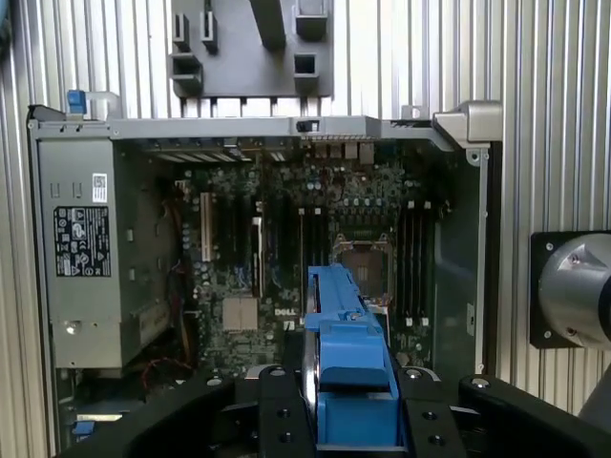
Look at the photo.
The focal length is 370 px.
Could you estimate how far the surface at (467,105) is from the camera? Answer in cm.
32.4 cm
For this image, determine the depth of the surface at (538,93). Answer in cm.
48.4 cm
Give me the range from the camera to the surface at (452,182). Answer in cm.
41.7 cm
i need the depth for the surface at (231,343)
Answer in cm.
49.2 cm
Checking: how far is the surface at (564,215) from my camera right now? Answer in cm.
49.8 cm
